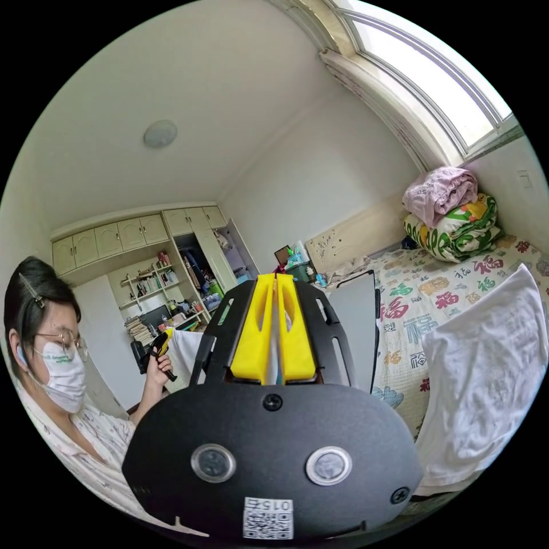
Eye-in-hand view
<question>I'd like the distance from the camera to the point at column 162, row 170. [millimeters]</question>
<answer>1614 mm</answer>
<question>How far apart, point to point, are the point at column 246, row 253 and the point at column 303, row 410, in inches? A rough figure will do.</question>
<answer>125 in</answer>
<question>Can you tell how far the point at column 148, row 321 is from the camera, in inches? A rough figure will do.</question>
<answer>79 in</answer>
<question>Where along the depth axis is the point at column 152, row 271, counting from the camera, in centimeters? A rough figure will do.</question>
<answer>232 cm</answer>
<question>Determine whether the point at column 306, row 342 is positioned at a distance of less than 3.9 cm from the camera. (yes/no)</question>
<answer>no</answer>
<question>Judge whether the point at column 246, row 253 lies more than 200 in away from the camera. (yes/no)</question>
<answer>no</answer>
